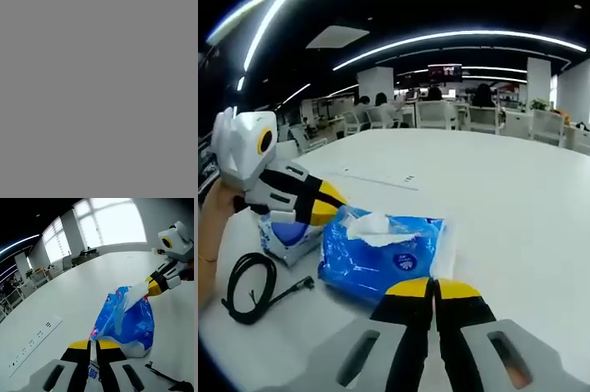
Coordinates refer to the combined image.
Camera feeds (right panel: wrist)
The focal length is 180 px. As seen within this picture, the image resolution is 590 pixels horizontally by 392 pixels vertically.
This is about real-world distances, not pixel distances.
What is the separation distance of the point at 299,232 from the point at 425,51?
5.51 m

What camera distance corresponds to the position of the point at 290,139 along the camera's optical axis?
2.11m

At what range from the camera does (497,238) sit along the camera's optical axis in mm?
195

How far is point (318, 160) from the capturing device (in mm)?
672

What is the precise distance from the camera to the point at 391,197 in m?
0.33

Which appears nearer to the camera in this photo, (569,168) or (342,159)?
(569,168)

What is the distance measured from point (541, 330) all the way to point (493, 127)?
280.2cm

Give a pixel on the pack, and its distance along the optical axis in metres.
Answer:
(373, 260), 0.135 metres

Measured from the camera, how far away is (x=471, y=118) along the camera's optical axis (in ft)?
7.88

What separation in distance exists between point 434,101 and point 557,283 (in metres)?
2.73

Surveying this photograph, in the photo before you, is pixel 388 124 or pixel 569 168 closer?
pixel 569 168

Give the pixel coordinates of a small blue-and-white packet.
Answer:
(285, 239)

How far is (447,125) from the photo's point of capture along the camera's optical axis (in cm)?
241.9

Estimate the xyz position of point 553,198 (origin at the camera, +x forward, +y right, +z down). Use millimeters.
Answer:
(236, 303, 2)

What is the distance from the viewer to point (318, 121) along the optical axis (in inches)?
193.65

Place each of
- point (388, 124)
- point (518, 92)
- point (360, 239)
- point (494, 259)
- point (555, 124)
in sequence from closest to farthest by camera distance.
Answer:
point (360, 239) → point (494, 259) → point (555, 124) → point (388, 124) → point (518, 92)

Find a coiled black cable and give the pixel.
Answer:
(248, 285)

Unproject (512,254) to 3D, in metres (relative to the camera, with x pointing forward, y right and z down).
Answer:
(0.166, 0.138, 0.071)

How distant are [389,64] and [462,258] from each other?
5.80m

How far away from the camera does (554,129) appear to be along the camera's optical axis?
1683 mm
